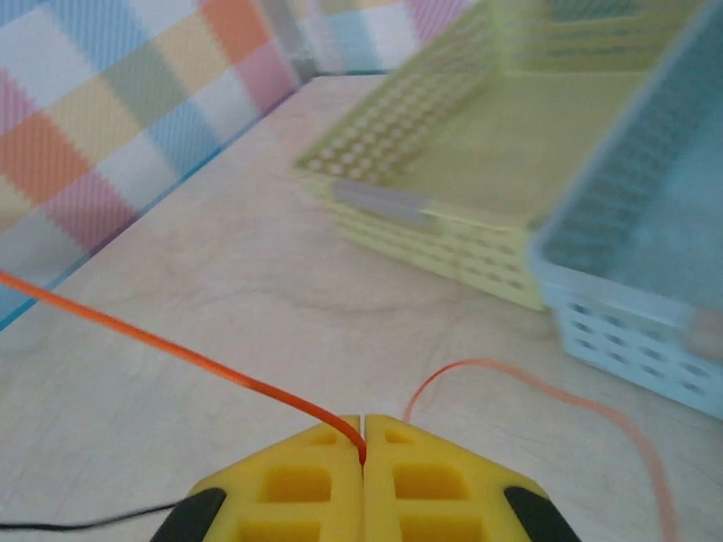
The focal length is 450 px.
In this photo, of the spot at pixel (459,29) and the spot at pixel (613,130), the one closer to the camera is the spot at pixel (613,130).
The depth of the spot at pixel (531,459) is two hundred twelve millimetres.
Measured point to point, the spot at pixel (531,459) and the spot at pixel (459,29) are three hundred eighty-one millimetres apart.
